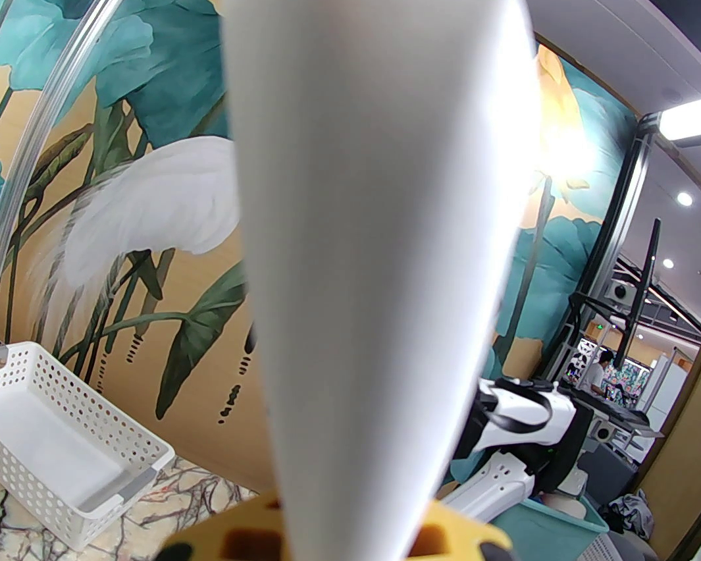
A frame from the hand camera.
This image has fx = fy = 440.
Give me the depth of the white perforated basket at (43, 442).
460 mm, roughly.
Give me the depth of the spot at pixel (576, 270).
718 mm, roughly.
Give me the depth of the spot at pixel (672, 450).
2516 mm, roughly.
Give me the depth of the napkin at (372, 270).
40 mm, roughly.
Give me the depth of the spot at pixel (678, 240).
3269 mm, roughly.
Give me the depth of the spot at pixel (97, 384).
681 mm, roughly.
